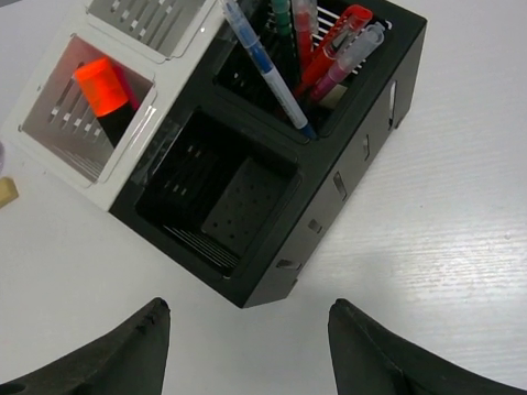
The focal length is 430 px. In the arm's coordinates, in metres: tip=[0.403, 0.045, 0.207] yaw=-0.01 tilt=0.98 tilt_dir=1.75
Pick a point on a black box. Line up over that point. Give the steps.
Black box: pixel (232, 193)
Where the gripper would land: (323, 297)
Offset right in the picture ≈ -0.070 m
Offset up in the picture ≈ 0.087 m
Picture right, in the arm's axes = (cos(yaw), sin(yaw)) = (cos(-0.01), sin(-0.01)) = (1.000, -0.010)
Picture up, in the arm's axes = (-sin(yaw), cos(yaw)) = (0.010, 1.000)
Move = offset right × picture right + offset up × picture up = -0.070 × (1.000, -0.010) + 0.087 × (0.010, 1.000) = (-0.069, 0.088) m
Goal = tip + move = (0.403, 0.045) + (-0.069, 0.088) = (0.334, 0.133) m
Distance to move = √((-0.069)² + 0.088²) = 0.112 m
Already lined up (within 0.02 m)? 0.112 ≥ 0.02, so no
